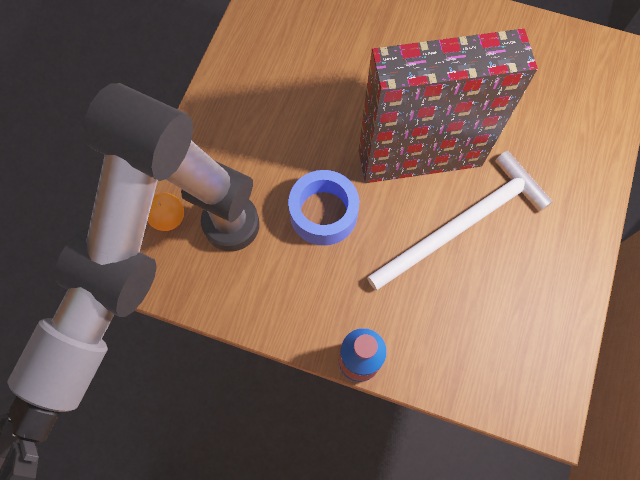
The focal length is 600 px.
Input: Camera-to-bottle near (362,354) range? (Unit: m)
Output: about 0.768 meters
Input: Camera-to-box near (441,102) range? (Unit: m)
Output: about 0.786 meters
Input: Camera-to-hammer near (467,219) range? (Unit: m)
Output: about 0.945 meters
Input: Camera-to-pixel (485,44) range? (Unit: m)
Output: about 0.757 meters
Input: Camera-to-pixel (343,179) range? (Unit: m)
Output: about 0.942 meters
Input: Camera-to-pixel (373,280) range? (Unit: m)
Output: about 0.912 meters
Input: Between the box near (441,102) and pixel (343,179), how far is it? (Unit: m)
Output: about 0.216 meters
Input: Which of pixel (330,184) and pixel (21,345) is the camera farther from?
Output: pixel (21,345)
